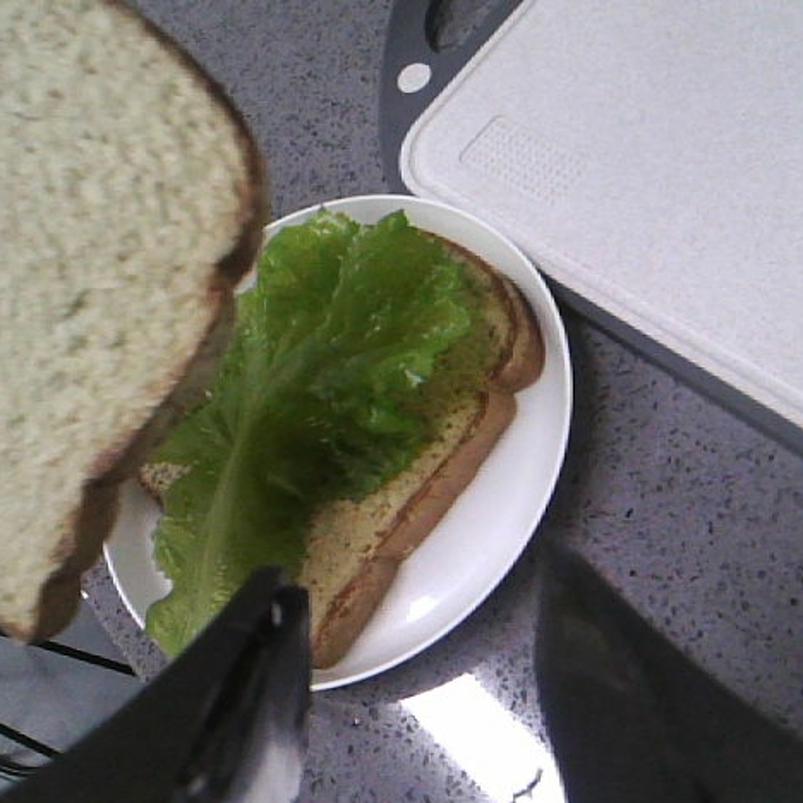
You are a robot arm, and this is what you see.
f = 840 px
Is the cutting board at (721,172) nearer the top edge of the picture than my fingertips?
Yes.
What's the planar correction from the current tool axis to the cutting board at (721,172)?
About 10.5cm right and 3.9cm up.
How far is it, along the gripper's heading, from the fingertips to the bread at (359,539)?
Roughly 13.6cm ahead of the tips.
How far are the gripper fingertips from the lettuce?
About 16.4cm from the lettuce.
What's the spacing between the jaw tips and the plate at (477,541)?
The plate is 15.1cm away.
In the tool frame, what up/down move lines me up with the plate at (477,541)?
You'd move 6.6cm down.
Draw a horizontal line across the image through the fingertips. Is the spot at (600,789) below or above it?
The spot at (600,789) appears below the fingertips in the image.
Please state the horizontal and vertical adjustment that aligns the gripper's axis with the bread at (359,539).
It's 1.7cm left and 6.7cm down.
